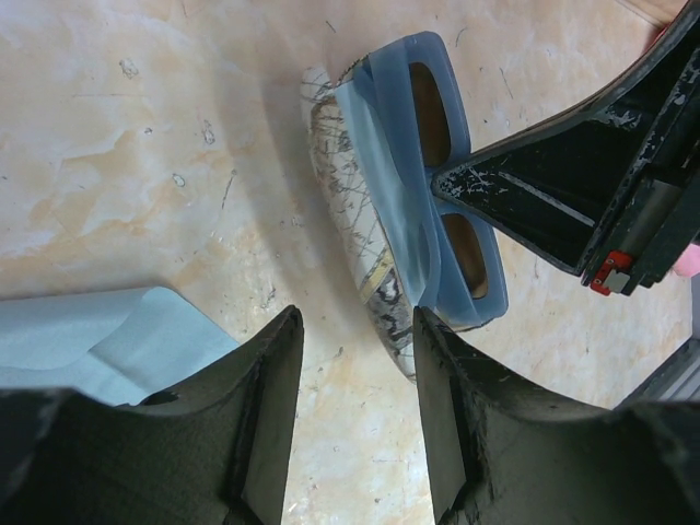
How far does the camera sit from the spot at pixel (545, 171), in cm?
Approximately 17.4cm.

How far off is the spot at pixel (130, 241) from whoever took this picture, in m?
Approximately 0.174m.

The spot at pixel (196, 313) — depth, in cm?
Approximately 19.1cm.

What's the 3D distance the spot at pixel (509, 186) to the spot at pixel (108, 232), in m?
Approximately 0.168m.

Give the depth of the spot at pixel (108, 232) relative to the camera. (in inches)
Approximately 6.7in.

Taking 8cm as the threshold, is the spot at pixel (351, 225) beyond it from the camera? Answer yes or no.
Yes.

